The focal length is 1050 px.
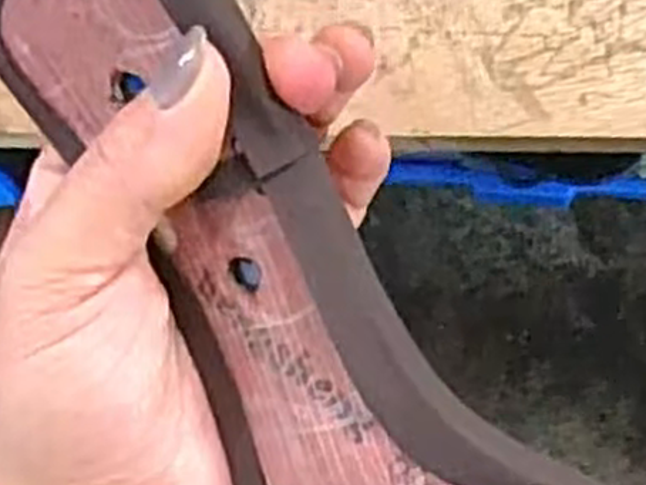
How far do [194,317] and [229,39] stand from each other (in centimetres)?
6.6

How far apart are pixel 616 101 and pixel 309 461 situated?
157mm

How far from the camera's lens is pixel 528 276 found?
3.315ft

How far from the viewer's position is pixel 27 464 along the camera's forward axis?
227mm

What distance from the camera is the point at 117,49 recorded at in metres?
0.227

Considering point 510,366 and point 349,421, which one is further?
point 510,366

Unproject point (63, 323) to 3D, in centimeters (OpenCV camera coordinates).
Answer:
(-5.1, 1.6, 21.8)

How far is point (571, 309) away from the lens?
3.266 ft

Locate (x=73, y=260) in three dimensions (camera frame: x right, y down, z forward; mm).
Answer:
(-49, 4, 218)

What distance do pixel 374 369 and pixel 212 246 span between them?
4.6 centimetres

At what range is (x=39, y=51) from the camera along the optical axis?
234 mm

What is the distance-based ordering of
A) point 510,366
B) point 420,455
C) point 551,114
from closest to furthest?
point 420,455
point 551,114
point 510,366

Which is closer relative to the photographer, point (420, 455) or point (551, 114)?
point (420, 455)

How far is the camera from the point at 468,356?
100.6cm

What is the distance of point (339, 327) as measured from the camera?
0.733ft

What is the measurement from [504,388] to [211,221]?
2.612ft

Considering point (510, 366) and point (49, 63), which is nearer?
point (49, 63)

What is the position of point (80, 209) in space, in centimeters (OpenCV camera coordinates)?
(-4.7, -0.6, 21.8)

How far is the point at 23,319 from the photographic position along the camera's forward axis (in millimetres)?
219

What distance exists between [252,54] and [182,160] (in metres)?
0.026

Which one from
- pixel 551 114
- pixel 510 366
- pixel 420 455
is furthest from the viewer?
pixel 510 366

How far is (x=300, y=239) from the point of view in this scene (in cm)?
22.5

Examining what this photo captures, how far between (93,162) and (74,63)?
27mm
